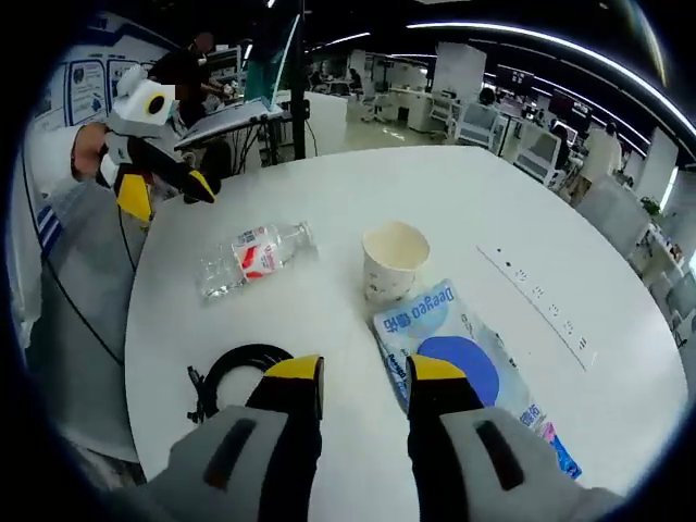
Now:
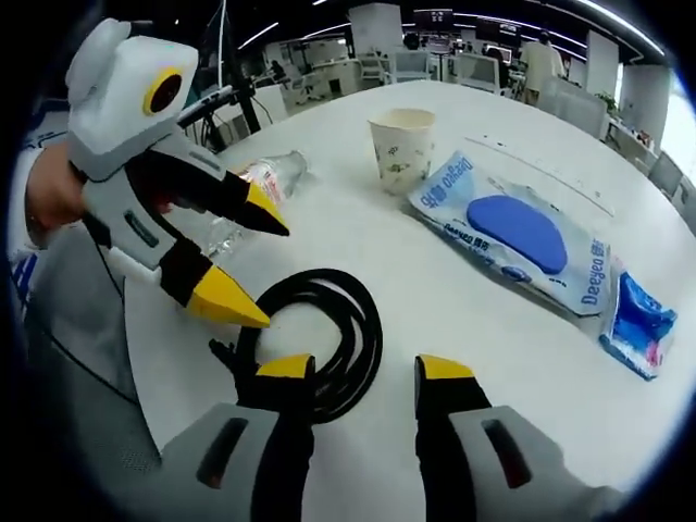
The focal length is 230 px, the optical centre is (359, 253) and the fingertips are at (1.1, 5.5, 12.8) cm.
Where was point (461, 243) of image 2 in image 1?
[394, 376]
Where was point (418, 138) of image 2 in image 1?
[397, 275]
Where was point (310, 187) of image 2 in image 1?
[308, 261]
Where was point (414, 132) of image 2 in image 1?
[394, 270]
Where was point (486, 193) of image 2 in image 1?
[451, 331]
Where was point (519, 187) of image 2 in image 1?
[488, 332]
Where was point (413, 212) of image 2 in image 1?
[373, 330]
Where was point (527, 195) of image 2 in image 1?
[492, 343]
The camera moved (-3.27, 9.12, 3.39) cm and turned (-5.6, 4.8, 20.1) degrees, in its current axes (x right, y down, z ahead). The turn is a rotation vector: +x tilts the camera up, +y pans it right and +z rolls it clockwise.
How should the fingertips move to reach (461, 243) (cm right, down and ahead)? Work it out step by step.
Match in image 1: (394, 376)
Lens distortion: too large to triangulate
Estimated depth ≈ 17.6 cm
Right of the camera ≈ 8.4 cm
Down from the camera ≈ -0.9 cm
Offset = (right, down, depth) - fingertips = (8.4, -0.9, 17.6) - (1.1, 5.5, 12.8) = (7.3, -6.4, 4.8) cm
Would closing now pinch that exact spot? no
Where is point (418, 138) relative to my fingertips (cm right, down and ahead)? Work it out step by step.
Match in image 1: (397, 275)
Lens distortion: too large to triangulate
Estimated depth ≈ 17.8 cm
Right of the camera ≈ 5.1 cm
Down from the camera ≈ -10.0 cm
Offset = (right, down, depth) - fingertips = (5.1, -10.0, 17.8) - (1.1, 5.5, 12.8) = (4.0, -15.5, 5.0) cm
Would closing now pinch that exact spot? no
